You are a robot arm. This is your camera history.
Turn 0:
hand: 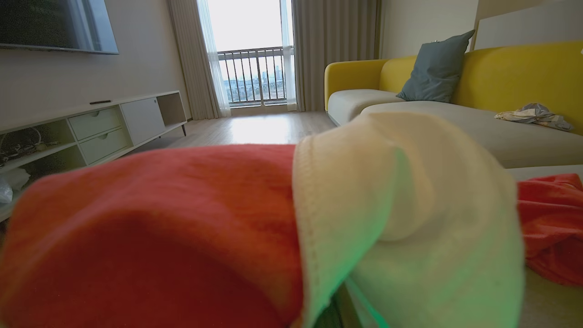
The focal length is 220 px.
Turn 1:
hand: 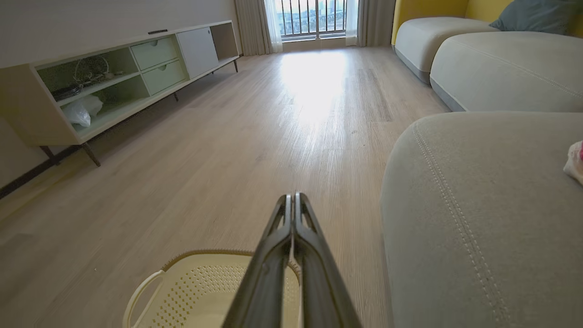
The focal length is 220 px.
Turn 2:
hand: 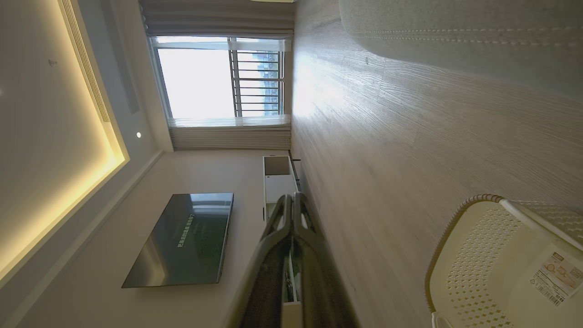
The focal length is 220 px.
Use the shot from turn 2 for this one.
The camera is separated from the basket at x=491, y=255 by 41 cm.
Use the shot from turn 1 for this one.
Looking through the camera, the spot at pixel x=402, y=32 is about 201 cm away.
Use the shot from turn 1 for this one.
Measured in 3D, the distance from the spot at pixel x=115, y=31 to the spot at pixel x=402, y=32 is 227 cm.
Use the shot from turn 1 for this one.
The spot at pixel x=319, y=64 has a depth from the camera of 240 cm.
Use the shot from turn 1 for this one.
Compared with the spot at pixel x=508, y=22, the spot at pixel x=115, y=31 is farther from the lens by 30 cm.
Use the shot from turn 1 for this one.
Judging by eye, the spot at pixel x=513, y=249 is 20 cm from the camera.
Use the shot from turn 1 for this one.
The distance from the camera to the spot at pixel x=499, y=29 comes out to 122 cm.
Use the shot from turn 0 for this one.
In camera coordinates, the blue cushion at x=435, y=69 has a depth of 139 cm.
